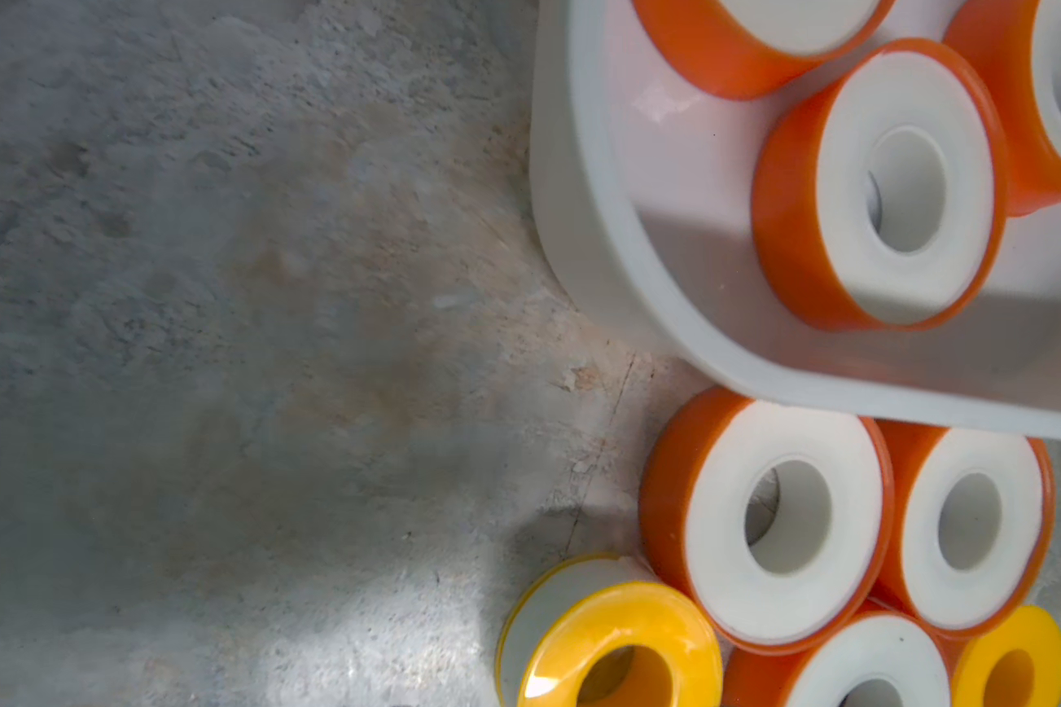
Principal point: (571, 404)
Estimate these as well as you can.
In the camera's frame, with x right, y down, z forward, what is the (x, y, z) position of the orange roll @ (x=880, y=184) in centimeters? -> [9.6, -6.6, 16.5]
